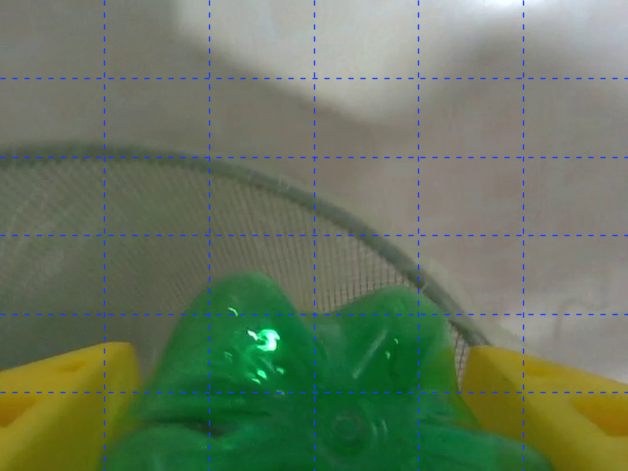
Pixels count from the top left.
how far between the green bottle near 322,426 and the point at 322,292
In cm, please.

Around 14.0 cm, point to point.

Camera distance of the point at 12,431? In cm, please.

About 6.1 cm from the camera.

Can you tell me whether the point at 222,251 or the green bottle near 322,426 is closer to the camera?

The green bottle near 322,426 is closer.

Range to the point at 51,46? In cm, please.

Maybe 22.7 cm.

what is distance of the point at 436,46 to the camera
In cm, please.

Depth: 22.3 cm.

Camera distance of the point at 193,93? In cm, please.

Somewhere near 24.3 cm.

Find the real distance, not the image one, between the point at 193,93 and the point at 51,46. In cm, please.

7.6 cm

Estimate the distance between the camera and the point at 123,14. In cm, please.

Depth: 21.5 cm.

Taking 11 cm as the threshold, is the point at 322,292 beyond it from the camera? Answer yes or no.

yes

